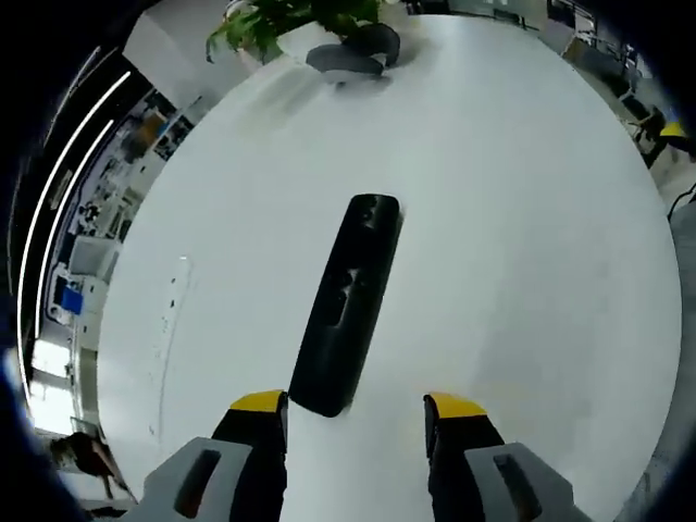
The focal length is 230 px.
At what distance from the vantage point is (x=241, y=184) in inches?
9.74

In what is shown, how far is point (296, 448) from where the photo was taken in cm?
13.4

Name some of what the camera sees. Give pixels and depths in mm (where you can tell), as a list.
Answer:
- green plant (295, 17)
- white table (522, 250): 135 mm

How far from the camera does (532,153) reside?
0.499ft

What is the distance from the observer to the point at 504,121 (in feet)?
0.563

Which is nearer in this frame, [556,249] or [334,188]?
[556,249]

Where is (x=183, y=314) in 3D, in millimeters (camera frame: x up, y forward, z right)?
(-43, 210, -210)

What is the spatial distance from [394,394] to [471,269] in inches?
3.81

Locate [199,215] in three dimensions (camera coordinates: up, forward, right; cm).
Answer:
(8.9, 26.0, -23.0)

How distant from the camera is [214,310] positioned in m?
0.195

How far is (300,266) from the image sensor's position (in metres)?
0.180

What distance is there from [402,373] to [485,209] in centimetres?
13.3

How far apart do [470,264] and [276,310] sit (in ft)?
0.489

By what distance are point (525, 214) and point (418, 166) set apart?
0.100m

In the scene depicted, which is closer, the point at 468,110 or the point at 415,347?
the point at 415,347

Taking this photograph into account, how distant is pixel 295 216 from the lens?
0.199 meters

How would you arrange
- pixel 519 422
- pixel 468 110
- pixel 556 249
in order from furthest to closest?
pixel 468 110, pixel 556 249, pixel 519 422

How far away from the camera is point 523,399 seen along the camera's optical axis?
0.348 feet
